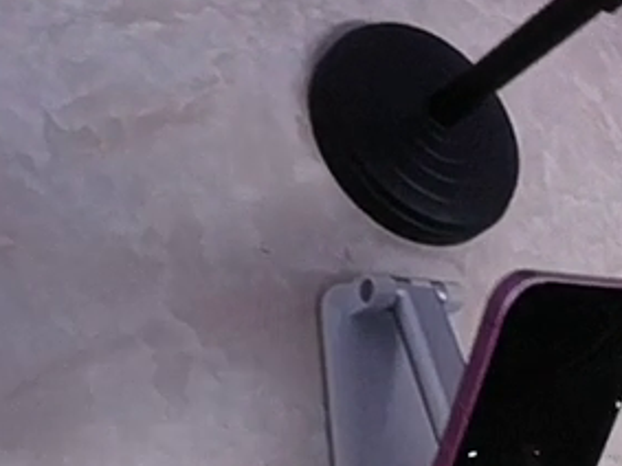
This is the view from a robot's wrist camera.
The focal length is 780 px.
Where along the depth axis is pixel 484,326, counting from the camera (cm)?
21.1 cm
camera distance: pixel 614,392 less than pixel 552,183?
yes
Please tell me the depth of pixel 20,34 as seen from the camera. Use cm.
28.0 cm
